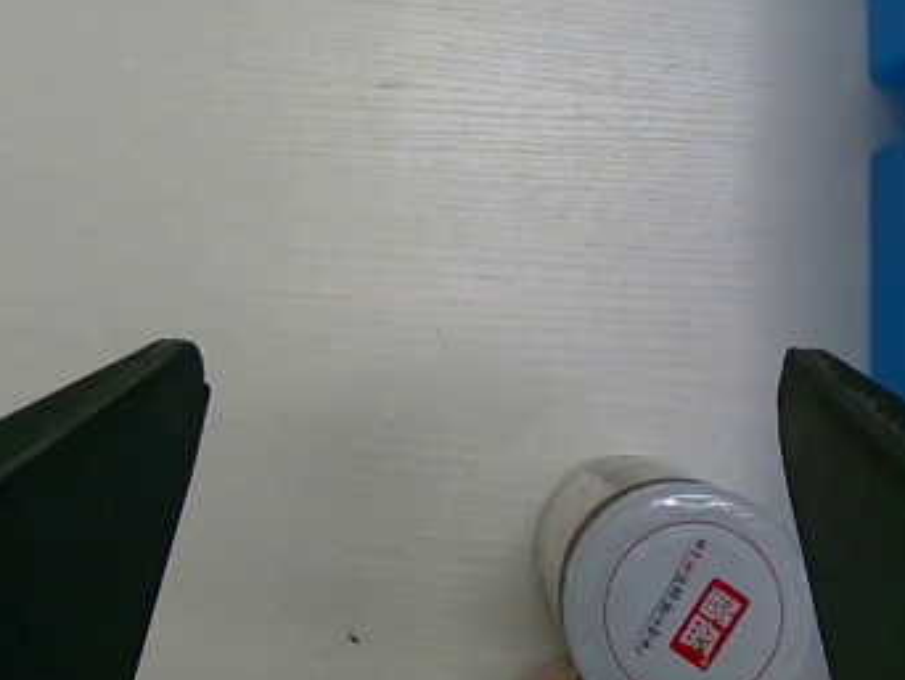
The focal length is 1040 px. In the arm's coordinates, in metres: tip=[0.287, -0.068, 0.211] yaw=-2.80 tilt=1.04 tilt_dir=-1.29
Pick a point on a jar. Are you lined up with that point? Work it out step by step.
Jar: pixel (676, 586)
Spot straight below the gripper: (447, 396)
Offset right in the image: about 0.053 m
Offset up in the image: about -0.047 m
Image right, in the arm's axes = (cos(yaw), sin(yaw)) = (cos(-2.80), sin(-2.80)) = (-0.942, -0.335)
Image up, in the arm's axes = (-sin(yaw), cos(yaw)) = (0.335, -0.942)
Move = offset right * image right + offset up * image up = 0.053 * (-0.942, -0.335) + (-0.047) * (0.335, -0.942) = (-0.066, 0.027) m
Target = tip + move = (0.287, -0.068) + (-0.066, 0.027) = (0.221, -0.041) m
Distance to move = sqrt((-0.066)^2 + 0.027^2) = 0.071 m
Lined up (within 0.02 m)? 0.071 >= 0.02, so no
